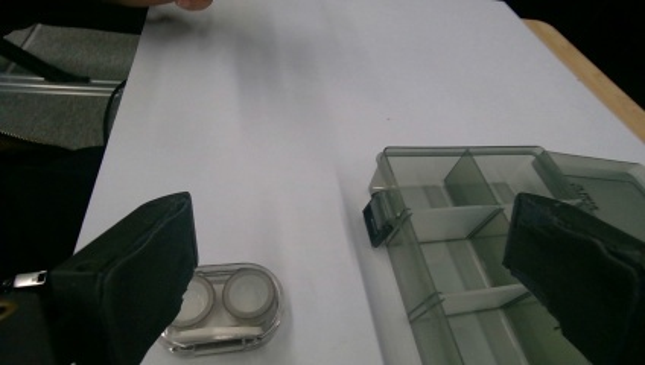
what is distance of the box at <464, 228> to the camera
Measure in centimetres. Roughly is fine. Write numbers in words.
Twenty-two centimetres

Is the camera closer to the point at <238, 233> than to the point at <175, 269>?
Nope

Depth of the point at <394, 95> from the viewer (centimetres)? Roughly is fine. Write numbers in words.
Thirty-two centimetres

Give an estimate of the distance between the box at <464, 228> and the point at <238, 233>. Measure in centimetres. Roughly is fine. Write numbers in words.
Fifteen centimetres

Any idea how far the point at <565, 306> is from the point at <277, 168> (centimetres)? Roughly is fine. Write numbers in words.
Twenty centimetres

How far does the camera sit from the point at <277, 168> (centimetres)? Roughly is fine. Write numbers in words.
Twenty-four centimetres

The point at <565, 306> vs the point at <463, 34>: is the first one farther from the camera?
Nope

